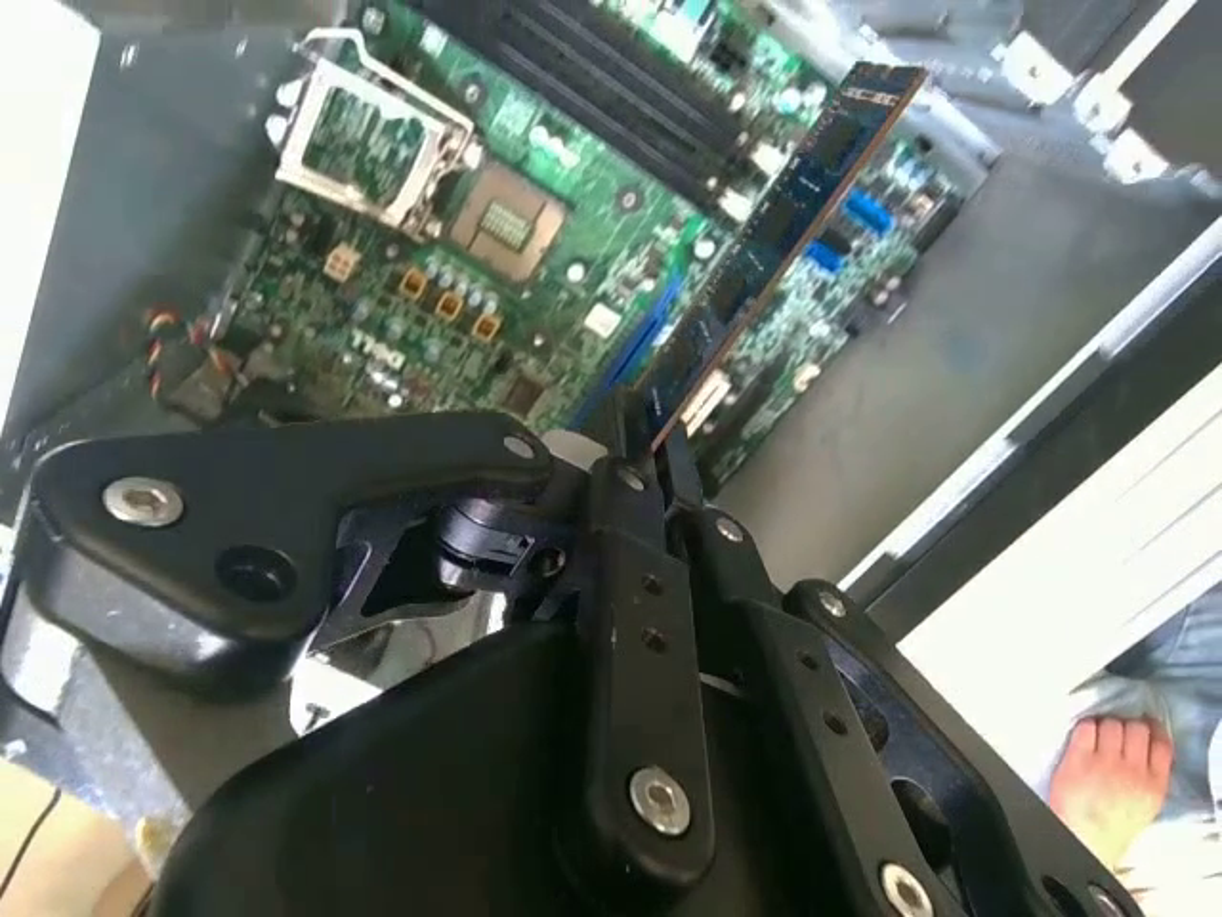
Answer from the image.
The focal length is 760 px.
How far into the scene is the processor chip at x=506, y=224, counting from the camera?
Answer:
32.4 centimetres
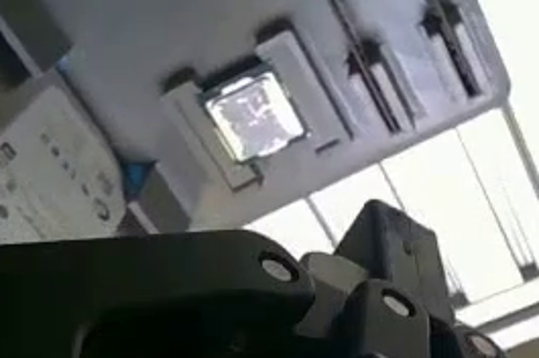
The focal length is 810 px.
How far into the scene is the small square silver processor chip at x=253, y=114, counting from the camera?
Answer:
34.4 centimetres
